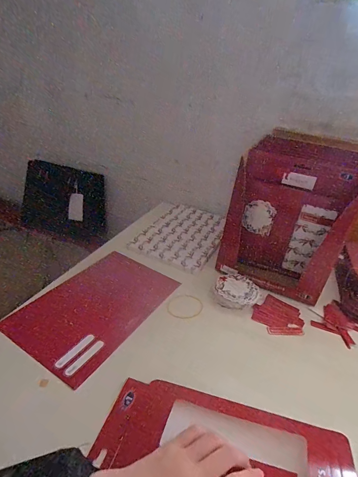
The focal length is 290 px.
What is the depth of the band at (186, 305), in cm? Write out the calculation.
Opposite edges: (166, 307), (202, 307)
True size ≈ 6.3 cm
Size in the image = 202 − 166 = 36 px
Depth = focal length × true size / size in the image = 290 × 6.3 / 36 = 50.8 cm
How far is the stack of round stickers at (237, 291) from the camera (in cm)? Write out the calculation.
Opposite edges: (213, 291), (260, 291)
True size ≈ 8.6 cm
Size in the image = 260 − 213 = 47 px
Depth = focal length × true size / size in the image = 290 × 8.6 / 47 = 53.1 cm
